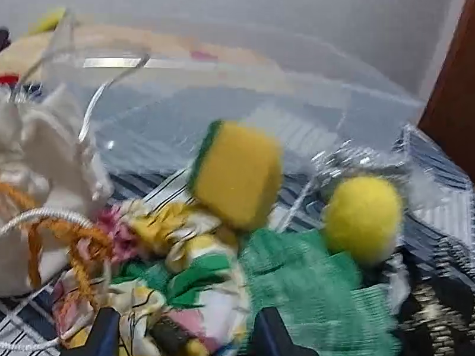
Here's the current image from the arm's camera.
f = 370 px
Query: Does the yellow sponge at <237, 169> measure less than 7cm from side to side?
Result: Yes
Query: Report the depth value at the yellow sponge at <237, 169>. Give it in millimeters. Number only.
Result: 143
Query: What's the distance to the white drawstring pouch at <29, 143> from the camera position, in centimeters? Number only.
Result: 13.6
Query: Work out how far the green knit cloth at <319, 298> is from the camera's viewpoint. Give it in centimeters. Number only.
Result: 13.8
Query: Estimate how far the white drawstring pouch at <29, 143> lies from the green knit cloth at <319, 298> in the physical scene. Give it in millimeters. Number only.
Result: 133
